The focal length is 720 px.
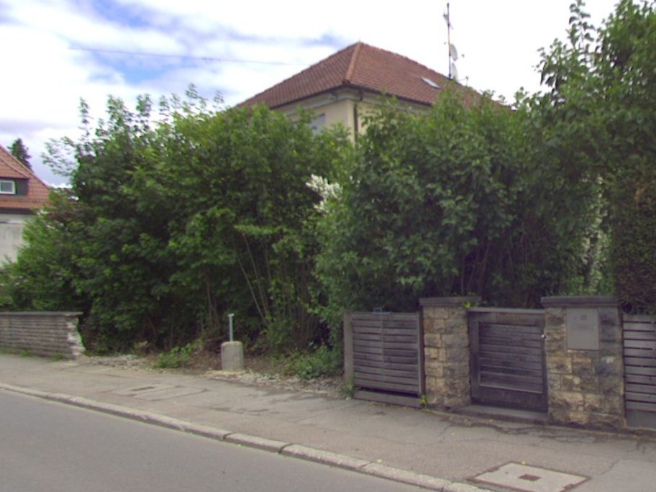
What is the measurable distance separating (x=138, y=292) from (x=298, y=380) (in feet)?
24.7

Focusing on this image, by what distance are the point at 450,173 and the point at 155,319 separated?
11.5 metres

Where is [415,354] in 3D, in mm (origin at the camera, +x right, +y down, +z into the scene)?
(1019, 1232, 8282)

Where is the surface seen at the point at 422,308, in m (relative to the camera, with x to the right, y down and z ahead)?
(1.21, 0.77, 9.02)

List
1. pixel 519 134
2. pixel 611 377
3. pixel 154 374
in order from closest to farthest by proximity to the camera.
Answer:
pixel 611 377
pixel 519 134
pixel 154 374

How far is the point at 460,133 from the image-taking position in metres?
8.11

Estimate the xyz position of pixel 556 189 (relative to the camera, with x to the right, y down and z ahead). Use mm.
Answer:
(2418, -590, 7362)

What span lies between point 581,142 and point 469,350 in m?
2.56

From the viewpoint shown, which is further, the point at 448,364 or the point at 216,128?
the point at 216,128

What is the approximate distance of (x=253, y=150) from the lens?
14.1m

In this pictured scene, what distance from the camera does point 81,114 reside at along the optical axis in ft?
58.2

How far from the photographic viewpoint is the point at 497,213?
26.8ft

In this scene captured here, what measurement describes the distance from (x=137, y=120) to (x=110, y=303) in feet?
15.1

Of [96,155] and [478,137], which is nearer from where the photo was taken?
[478,137]

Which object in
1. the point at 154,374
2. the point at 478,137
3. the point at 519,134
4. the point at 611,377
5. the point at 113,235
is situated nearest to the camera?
the point at 611,377

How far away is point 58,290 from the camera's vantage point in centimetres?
1925

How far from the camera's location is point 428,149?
8.26m

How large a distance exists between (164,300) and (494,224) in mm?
11422

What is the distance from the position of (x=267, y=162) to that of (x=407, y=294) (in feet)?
18.8

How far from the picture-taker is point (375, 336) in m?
8.79

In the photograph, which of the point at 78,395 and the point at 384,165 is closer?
the point at 384,165

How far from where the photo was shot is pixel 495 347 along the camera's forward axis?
7595 mm

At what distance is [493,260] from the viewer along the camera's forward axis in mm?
8871
